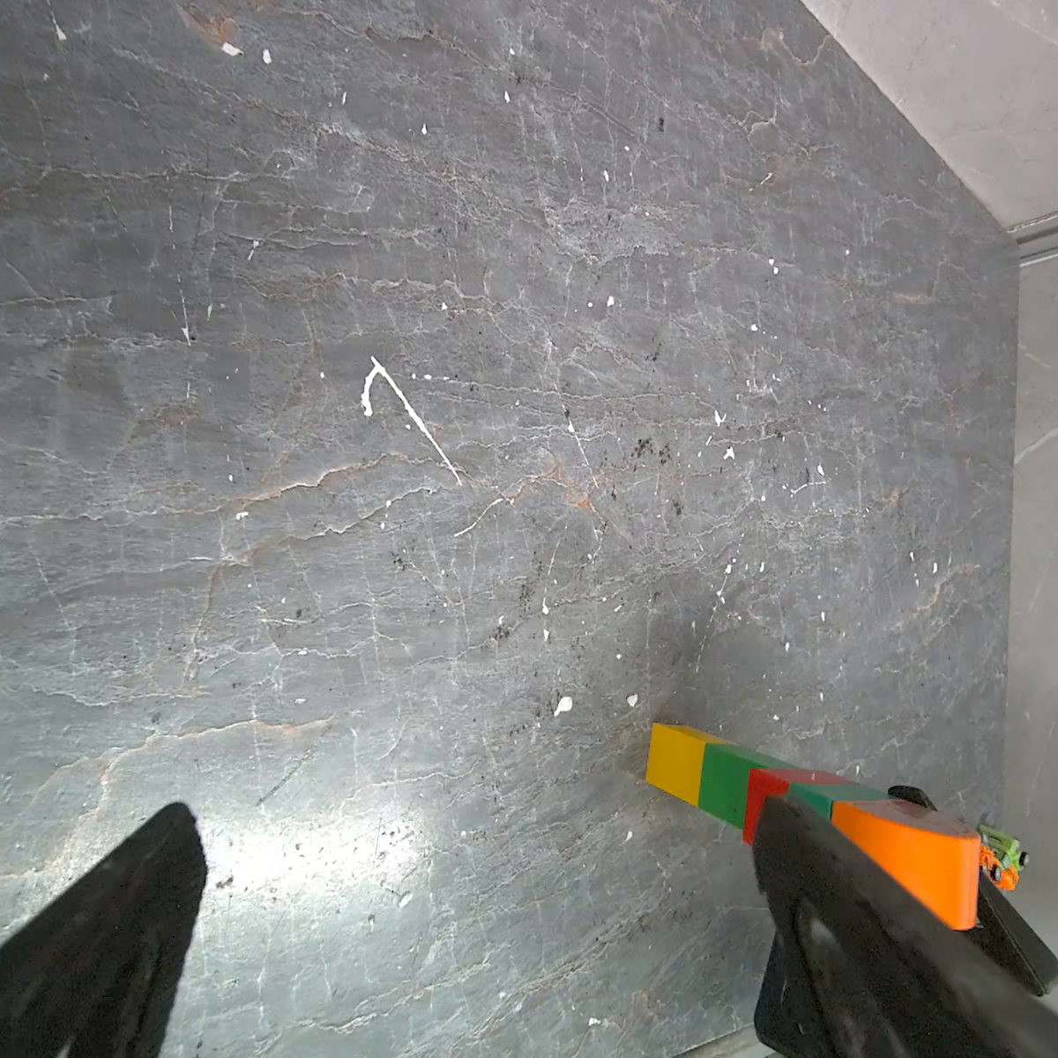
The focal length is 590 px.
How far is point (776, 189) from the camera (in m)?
0.436
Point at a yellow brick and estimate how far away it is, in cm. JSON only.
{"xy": [677, 743], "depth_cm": 33.7}
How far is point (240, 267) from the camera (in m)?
0.239
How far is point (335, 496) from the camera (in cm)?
25.7
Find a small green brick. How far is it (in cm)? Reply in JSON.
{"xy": [730, 762], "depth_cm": 30.2}
